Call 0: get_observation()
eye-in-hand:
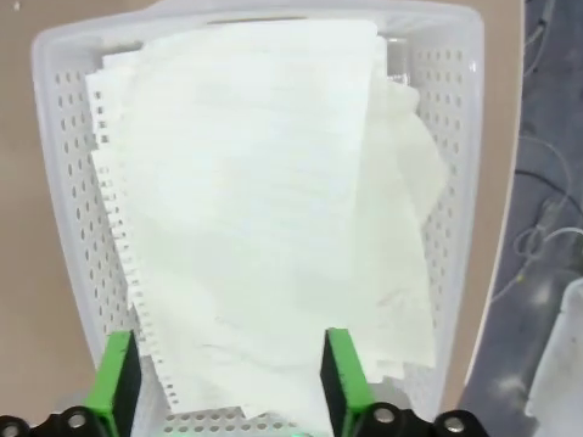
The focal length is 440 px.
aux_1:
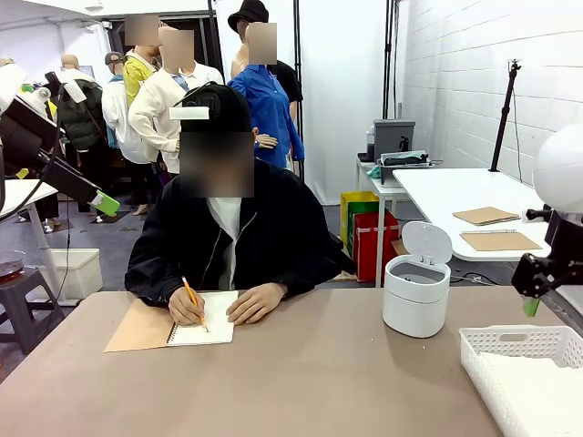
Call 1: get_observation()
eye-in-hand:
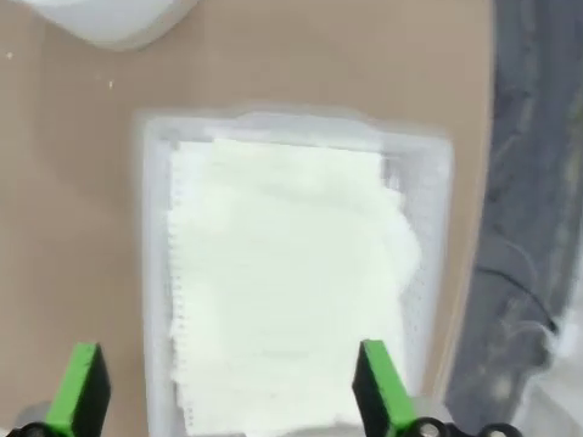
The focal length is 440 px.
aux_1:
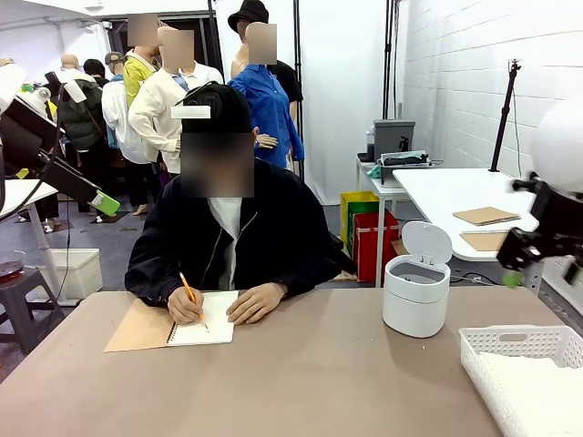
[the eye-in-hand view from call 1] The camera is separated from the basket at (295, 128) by 29.2 cm.
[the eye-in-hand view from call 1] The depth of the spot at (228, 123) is 28.6 cm.
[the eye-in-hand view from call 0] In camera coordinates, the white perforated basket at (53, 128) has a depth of 18.7 cm.
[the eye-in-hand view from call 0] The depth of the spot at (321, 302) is 28.3 cm.
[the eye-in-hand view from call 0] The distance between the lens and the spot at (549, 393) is 134.7 cm.
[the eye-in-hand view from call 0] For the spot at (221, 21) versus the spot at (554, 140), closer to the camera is the spot at (221, 21).
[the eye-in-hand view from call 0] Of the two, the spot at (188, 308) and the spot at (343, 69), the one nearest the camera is the spot at (343, 69).
